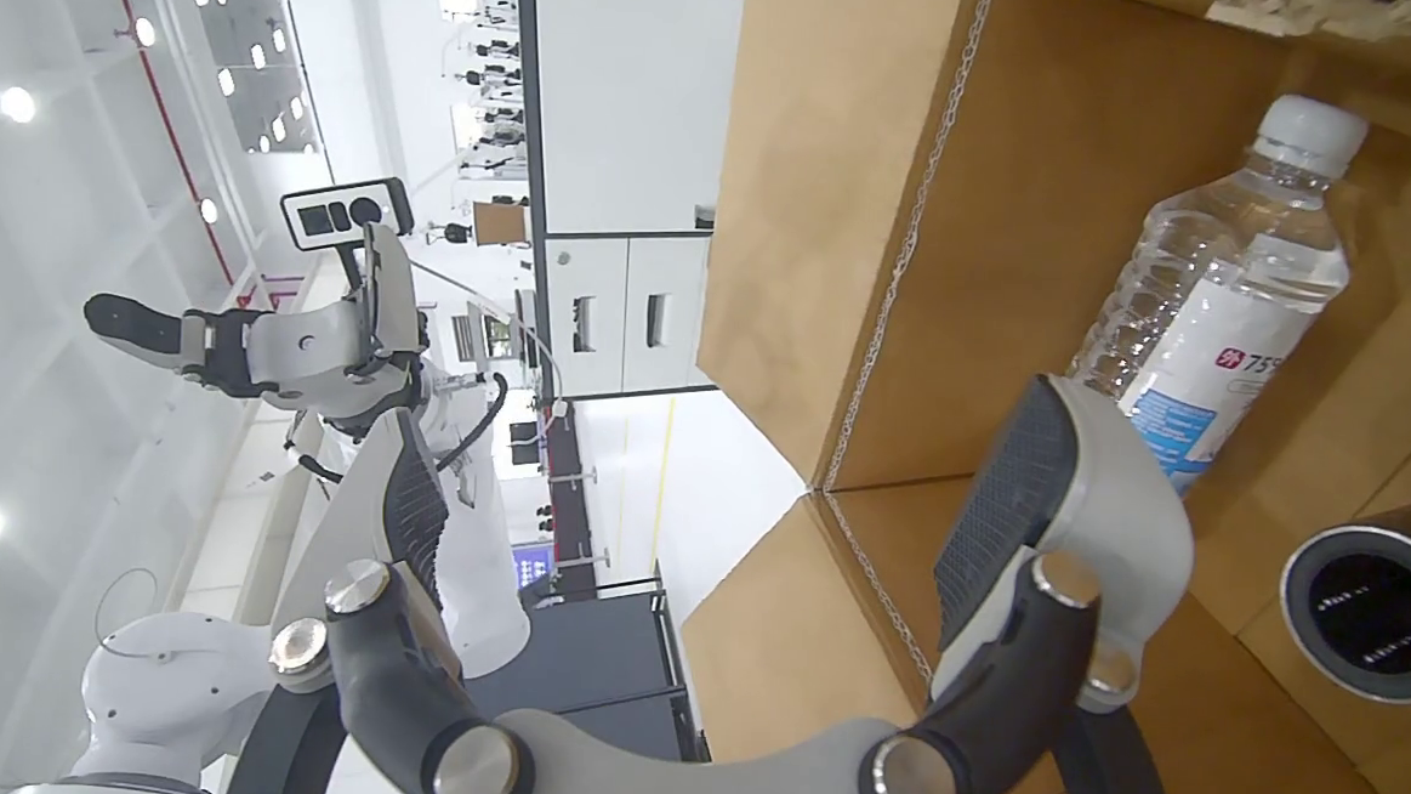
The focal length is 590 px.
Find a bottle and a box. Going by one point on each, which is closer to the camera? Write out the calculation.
Bottle: pixel (1234, 305), depth ≈ 19.7 cm
Box: pixel (1090, 181), depth ≈ 22.8 cm
Depths: 19.7 < 22.8
Closer: bottle
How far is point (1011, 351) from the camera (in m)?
0.269
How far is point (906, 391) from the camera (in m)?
0.268
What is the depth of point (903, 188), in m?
0.213
